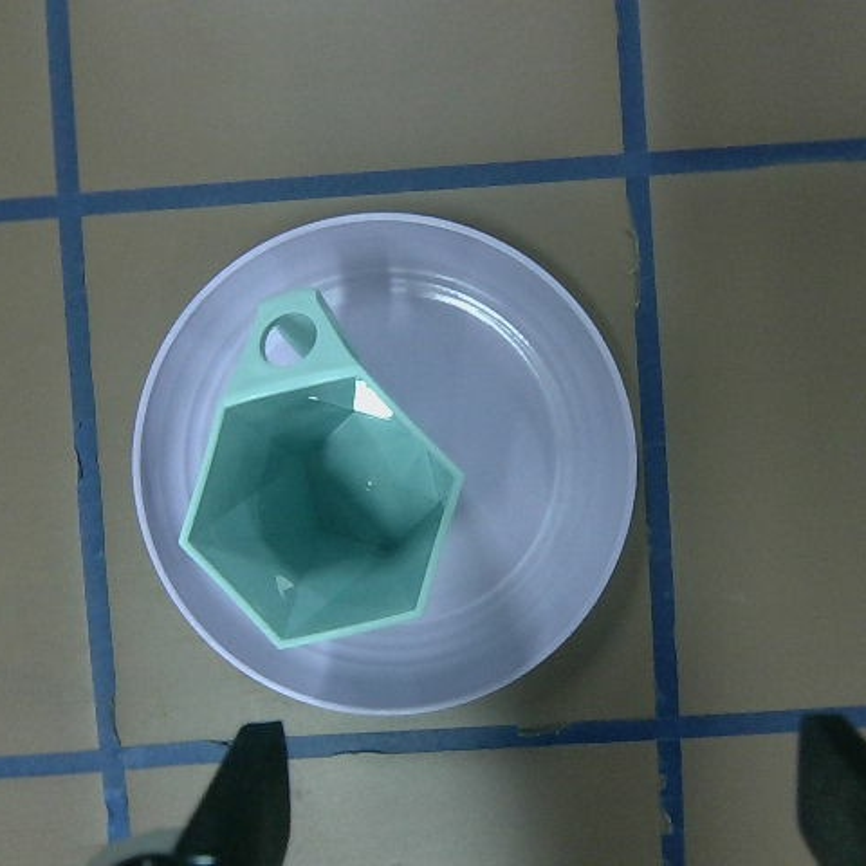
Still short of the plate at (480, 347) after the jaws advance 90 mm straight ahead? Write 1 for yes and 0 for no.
1

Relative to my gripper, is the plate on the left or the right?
Left

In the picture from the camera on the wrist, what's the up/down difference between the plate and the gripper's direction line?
73 mm up

